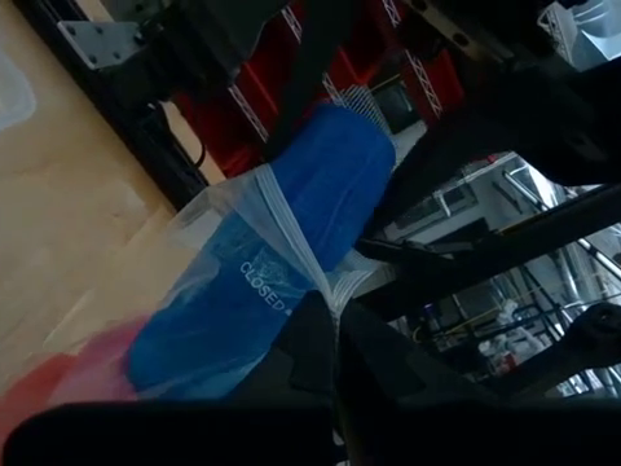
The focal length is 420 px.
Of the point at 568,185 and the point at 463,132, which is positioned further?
the point at 568,185

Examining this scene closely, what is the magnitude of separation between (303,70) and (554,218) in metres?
0.424

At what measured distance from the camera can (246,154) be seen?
172.2cm

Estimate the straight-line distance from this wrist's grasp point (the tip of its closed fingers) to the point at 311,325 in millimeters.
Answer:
27

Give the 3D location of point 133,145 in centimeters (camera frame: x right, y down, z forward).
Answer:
(-18.5, -9.1, 43.0)

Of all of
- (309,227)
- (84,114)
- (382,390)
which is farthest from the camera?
(84,114)

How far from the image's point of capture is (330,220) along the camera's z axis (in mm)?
122

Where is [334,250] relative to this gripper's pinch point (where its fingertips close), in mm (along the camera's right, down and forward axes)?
(1, -15, 12)

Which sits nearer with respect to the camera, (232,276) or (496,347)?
(232,276)

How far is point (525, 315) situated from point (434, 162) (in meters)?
5.158

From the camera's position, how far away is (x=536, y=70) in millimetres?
139

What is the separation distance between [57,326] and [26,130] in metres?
0.161

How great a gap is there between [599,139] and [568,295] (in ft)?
16.621

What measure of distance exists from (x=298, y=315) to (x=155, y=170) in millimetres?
399

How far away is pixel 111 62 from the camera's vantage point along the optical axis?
0.434m

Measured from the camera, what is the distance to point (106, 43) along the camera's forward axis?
44.2 cm

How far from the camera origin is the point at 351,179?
0.127m

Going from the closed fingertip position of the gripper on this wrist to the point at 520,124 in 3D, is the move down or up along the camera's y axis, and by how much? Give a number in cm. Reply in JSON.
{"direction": "up", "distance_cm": 5.8}

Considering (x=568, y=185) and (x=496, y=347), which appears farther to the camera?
(x=496, y=347)

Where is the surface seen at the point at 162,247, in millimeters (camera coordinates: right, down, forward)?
(-145, 15, 405)

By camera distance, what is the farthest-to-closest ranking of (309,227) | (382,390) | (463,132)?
(463,132)
(309,227)
(382,390)

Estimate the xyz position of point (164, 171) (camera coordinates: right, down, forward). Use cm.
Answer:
(-15.7, -6.6, 44.5)

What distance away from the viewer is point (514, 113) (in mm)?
147

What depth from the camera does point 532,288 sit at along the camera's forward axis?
4803mm

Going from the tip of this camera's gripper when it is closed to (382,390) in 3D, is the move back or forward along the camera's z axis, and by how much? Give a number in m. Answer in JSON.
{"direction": "back", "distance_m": 0.047}

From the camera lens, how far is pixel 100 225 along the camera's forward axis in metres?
0.339

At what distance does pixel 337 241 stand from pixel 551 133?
9.0 centimetres
